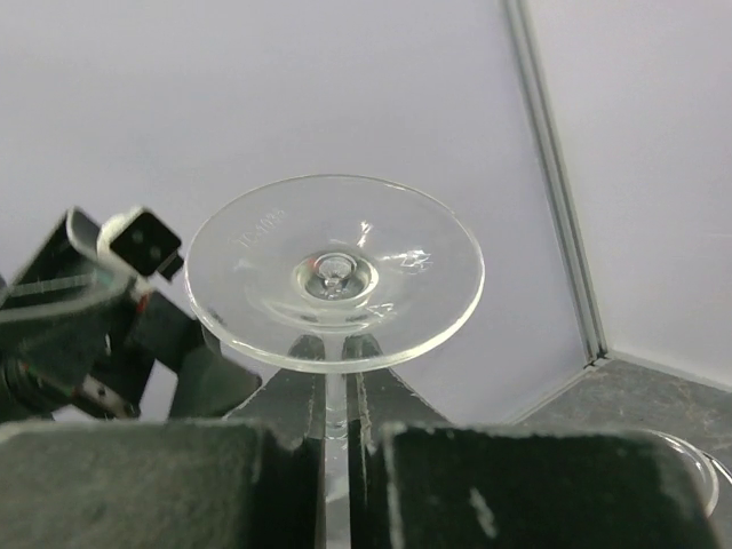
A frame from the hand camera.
Estimate, in the real 3D scene, the distance from the surface at column 615, row 309 to the surface at column 690, row 108. [millimeters] No need to be exact.
=> 379 millimetres
Distance from camera to the surface at column 60, row 436: does it exceed 66 millimetres?
=> nope
I need to know: is the surface at column 705, row 351 nearer the camera than the surface at column 615, row 309 is?
=> yep
What is the distance between the camera and the surface at column 89, row 61 in millimeters? No need to be exact.
=> 589 millimetres
The surface at column 120, row 144 — depth in millimeters? No need to be exact.
=> 614 millimetres
Give the 3D distance separating the surface at column 705, row 351 and the surface at column 18, row 79. [millimeters] No need to be exact.
=> 1030 millimetres
